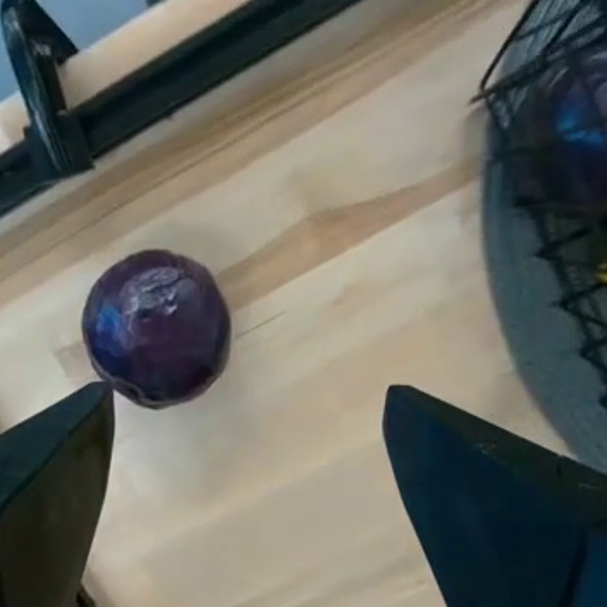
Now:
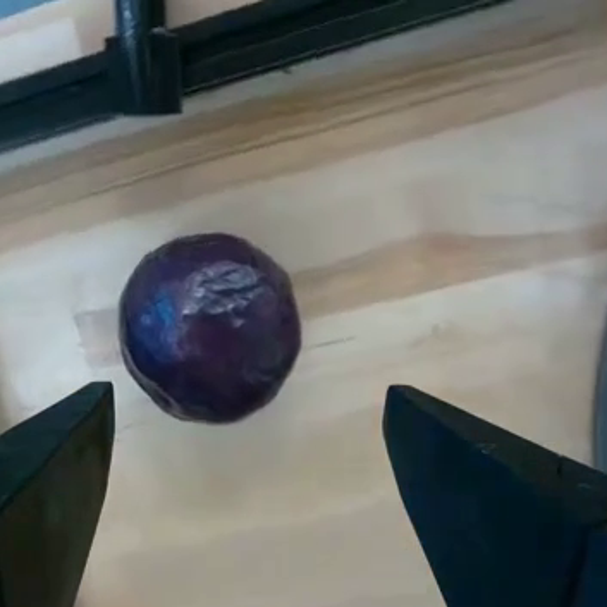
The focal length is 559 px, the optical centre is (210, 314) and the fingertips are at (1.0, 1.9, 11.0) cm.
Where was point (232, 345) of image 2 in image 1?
[170, 329]
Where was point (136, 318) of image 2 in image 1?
[94, 330]
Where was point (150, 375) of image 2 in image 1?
[115, 373]
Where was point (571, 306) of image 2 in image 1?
[452, 239]
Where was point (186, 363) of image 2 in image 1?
[136, 351]
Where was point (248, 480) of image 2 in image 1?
[230, 456]
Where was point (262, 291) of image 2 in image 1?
[184, 282]
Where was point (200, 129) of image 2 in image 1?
[115, 179]
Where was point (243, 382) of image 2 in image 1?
[187, 357]
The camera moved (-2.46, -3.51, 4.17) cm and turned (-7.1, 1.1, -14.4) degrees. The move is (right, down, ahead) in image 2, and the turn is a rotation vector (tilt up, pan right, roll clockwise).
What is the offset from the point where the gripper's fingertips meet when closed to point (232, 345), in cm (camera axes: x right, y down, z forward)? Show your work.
Same point in image 1: (170, 329)
Lens distortion: small
With the camera's turn undone = (170, 329) rotated by (7.1, -1.1, 14.4) degrees = (165, 248)
Shift in y = 248 − 345 = -97 px
Pixels from centre = 248 − 314 = -66 px
Depth = (focal length × move down − pixels from centre × move ahead) / shift = (559 × (-3.51) − (-66) × 4.17) / (-97) = (-1962.09 − (-275.22)) / (-97) = -1686.87 / (-97) = 17.4 cm
Right of the camera = (x − centre x) × depth / focal length = (232 − 210) × 17.4 / 559 = 0.7 cm
Down from the camera = (y − centre y) × depth / focal length = (345 − 314) × 17.4 / 559 = 1.0 cm
Offset = (right, down, depth) − fingertips = (0.7, 1.0, 17.4) − (1.0, 1.9, 11.0) = (-0.3, -0.9, 6.4) cm
Between the fingers? no
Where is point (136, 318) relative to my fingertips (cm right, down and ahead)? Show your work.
Same point in image 1: (94, 330)
Lens distortion: small
With the camera's turn undone = (94, 330) rotated by (7.1, -1.1, 14.4) degrees = (90, 230)
Shift in y = 230 − 318 = -88 px
Pixels from centre = 230 − 314 = -84 px
Depth = (focal length × move down − pixels from centre × move ahead) / shift = (559 × (-3.51) − (-84) × 4.17) / (-88) = (-1962.09 − (-350.28)) / (-88) = -1611.81 / (-88) = 18.3 cm
Right of the camera = (x − centre x) × depth / focal length = (136 − 210) × 18.3 / 559 = -2.4 cm
Down from the camera = (y − centre y) × depth / focal length = (318 − 314) × 18.3 / 559 = 0.1 cm
Offset = (right, down, depth) − fingertips = (-2.4, 0.1, 18.3) − (1.0, 1.9, 11.0) = (-3.4, -1.8, 7.3) cm
Between the fingers? no
